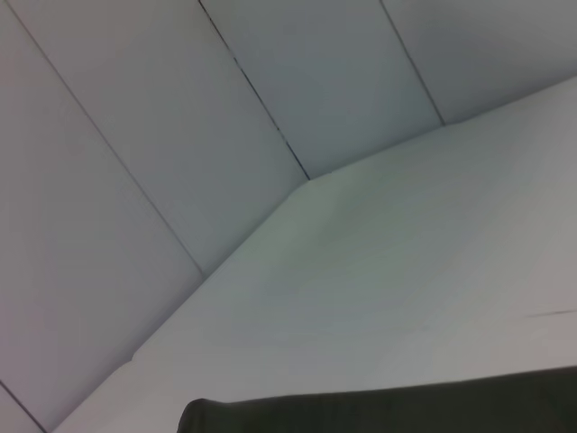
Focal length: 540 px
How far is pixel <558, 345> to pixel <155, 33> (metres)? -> Approx. 0.996 metres
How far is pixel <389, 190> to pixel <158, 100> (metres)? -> Approx. 0.516 metres
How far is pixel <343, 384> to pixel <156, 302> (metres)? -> Approx. 0.614 metres
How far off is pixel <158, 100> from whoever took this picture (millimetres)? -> Approx. 1109 millimetres
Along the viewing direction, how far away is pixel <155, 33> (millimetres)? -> Approx. 1130 millimetres
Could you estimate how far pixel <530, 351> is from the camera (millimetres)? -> Approx. 397 millimetres
